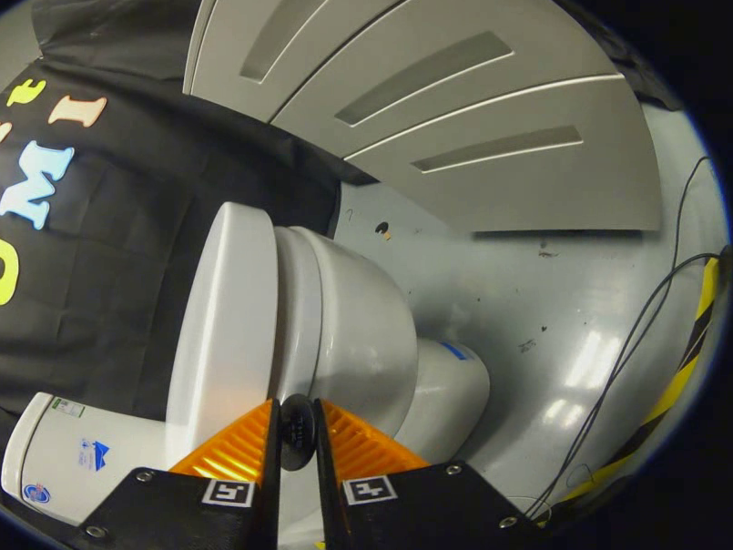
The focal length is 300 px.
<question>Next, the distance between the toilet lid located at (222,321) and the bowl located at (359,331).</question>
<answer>8.3 cm</answer>
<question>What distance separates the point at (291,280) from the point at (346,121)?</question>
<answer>22.2 cm</answer>
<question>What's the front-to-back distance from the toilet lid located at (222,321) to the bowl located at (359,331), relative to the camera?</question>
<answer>4.6 cm</answer>
